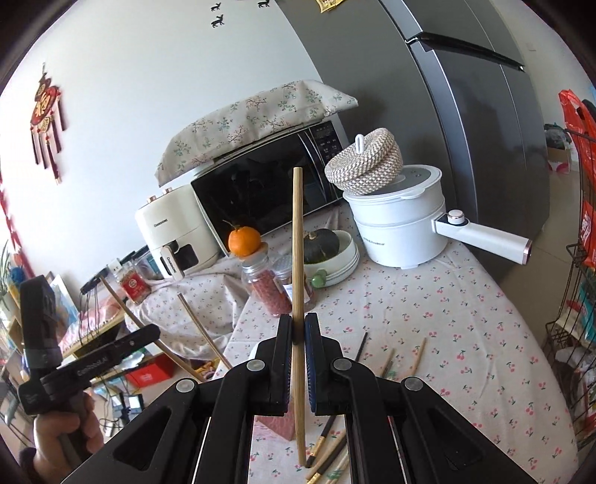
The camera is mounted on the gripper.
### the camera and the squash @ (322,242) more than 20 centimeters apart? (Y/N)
Y.

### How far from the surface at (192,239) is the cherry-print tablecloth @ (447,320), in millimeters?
718 millimeters.

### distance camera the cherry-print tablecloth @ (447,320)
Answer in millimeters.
319 millimeters.

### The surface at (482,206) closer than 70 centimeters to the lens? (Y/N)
Y.

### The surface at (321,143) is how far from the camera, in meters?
0.596 meters.

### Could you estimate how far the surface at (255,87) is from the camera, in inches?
29.5 inches.

